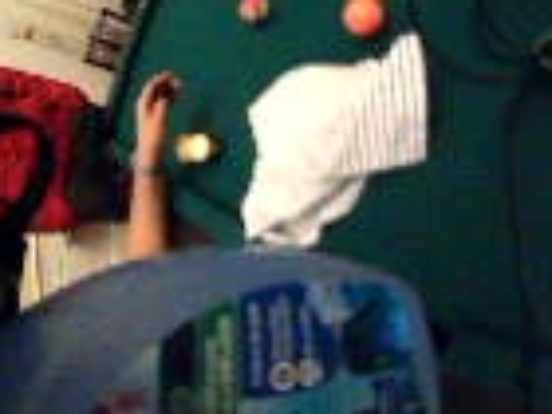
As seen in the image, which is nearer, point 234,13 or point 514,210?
point 514,210

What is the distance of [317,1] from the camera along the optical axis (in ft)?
1.346

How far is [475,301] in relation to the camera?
299 mm

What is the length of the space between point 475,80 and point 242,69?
0.402 m

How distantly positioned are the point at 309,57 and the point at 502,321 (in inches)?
17.63

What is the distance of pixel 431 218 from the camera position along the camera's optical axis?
0.329 meters

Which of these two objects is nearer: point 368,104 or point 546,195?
point 546,195

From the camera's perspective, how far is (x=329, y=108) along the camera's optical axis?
372 millimetres

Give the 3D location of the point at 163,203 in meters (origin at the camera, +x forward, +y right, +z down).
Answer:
(0.630, -0.242, -0.003)

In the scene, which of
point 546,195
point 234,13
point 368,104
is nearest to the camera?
point 546,195

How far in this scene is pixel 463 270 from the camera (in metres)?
0.308

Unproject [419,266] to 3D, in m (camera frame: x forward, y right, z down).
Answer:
(0.340, 0.171, 0.076)

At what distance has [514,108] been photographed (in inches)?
10.12

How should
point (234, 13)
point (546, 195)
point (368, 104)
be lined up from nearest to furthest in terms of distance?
point (546, 195)
point (368, 104)
point (234, 13)

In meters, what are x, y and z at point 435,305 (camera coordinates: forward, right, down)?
(0.330, 0.188, 0.125)

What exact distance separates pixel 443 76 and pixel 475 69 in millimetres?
40

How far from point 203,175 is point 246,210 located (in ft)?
0.554

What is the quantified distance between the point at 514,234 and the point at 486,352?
0.467 ft

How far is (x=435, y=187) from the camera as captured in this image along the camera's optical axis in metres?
0.325

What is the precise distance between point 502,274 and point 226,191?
0.450m

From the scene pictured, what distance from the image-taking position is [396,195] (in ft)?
1.172

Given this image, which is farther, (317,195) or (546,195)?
(317,195)

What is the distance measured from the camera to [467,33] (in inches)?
10.96
